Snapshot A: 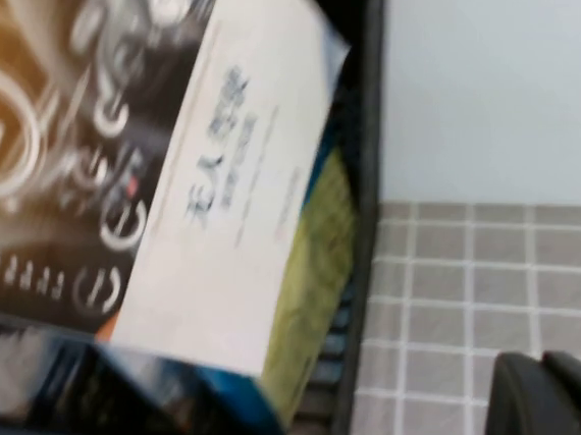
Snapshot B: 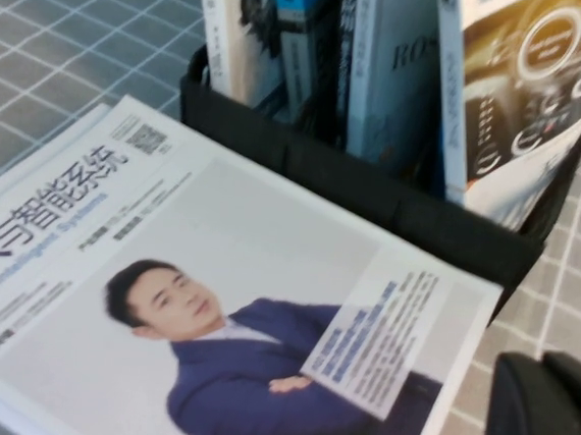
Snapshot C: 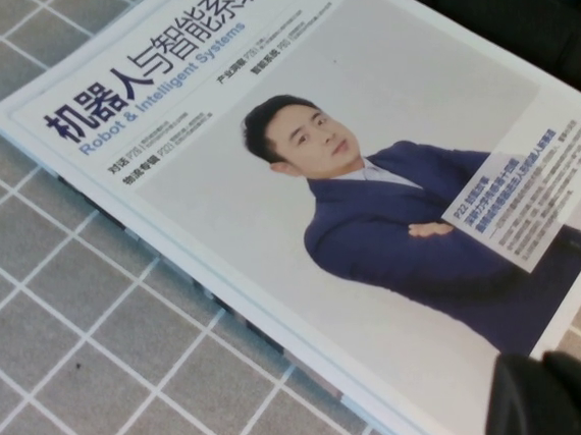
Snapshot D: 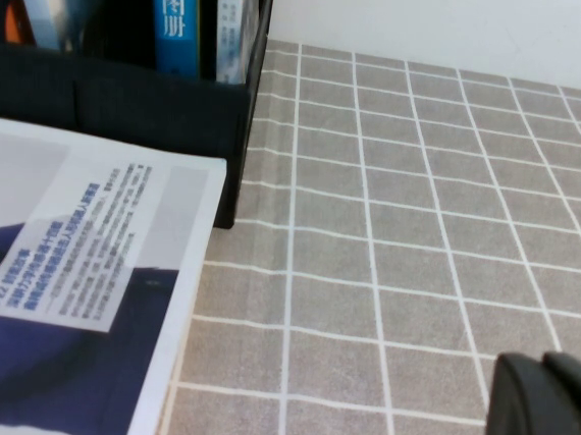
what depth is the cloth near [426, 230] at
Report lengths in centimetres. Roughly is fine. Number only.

40

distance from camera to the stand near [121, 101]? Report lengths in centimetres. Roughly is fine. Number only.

31

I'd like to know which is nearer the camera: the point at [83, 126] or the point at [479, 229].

point at [83, 126]

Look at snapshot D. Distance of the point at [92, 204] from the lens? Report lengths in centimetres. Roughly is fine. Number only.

29

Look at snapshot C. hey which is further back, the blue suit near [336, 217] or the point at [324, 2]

point at [324, 2]

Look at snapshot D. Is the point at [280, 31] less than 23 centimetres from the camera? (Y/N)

N

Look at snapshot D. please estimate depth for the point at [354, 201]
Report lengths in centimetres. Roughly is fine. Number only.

41

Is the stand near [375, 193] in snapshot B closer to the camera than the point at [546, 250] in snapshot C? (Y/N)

N

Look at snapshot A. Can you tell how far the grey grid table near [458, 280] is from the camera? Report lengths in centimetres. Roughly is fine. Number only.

52

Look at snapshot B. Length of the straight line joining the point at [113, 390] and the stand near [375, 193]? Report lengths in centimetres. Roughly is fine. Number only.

19

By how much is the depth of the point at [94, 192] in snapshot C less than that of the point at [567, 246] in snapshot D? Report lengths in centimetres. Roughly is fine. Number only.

9

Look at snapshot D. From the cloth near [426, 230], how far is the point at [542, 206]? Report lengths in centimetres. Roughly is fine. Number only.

10

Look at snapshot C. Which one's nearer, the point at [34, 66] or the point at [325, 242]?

point at [325, 242]

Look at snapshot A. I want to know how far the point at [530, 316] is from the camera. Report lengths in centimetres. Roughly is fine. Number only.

50

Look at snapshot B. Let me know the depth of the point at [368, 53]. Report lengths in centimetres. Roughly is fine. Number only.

38

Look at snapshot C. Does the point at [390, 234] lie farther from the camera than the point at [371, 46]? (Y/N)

N

